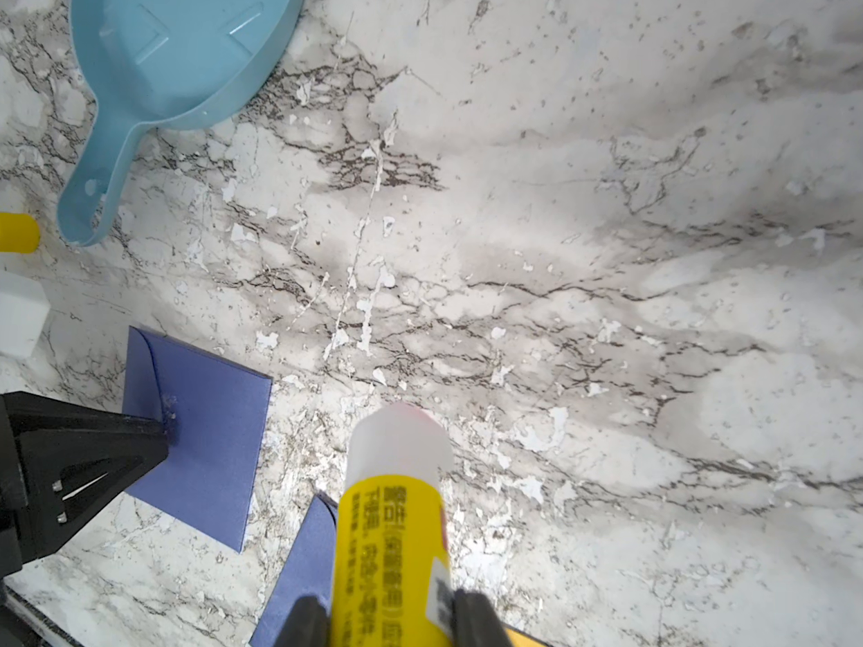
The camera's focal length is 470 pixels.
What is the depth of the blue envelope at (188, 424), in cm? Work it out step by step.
Real size ≈ 10.9 cm
Edges: (172, 515), (202, 350)
Apparent size = √((202 − 172)² + (515 − 350)²) = 168 px
Depth = focal length × real size ÷ apparent size = 470 × 10.9 ÷ 168 = 30.5 cm
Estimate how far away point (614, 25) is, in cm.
19.7
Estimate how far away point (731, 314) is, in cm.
19.3
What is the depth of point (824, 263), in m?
0.181
